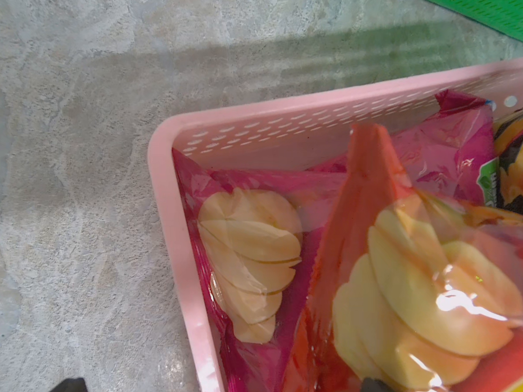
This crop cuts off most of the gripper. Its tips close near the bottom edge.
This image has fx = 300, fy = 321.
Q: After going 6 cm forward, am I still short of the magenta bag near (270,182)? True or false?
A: true
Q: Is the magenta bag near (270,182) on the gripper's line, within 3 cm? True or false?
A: false
